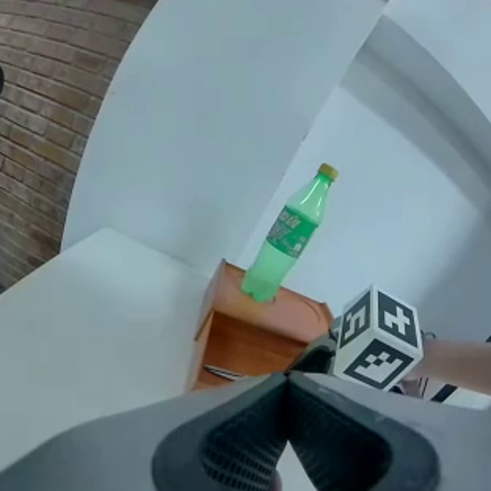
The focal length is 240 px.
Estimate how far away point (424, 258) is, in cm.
78.7
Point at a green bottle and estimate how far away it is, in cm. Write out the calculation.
Position in the image: (303, 212)
Opposite edges: (275, 222), (308, 242)
Span in the image = √((308 - 275)² + (242 - 222)²) = 39 px
Physical span ≈ 5.9 cm
Depth = focal length · physical span / span in the image = 240 · 5.9 / 39 = 36.3 cm
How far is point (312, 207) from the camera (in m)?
0.338
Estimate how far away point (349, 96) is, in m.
0.561
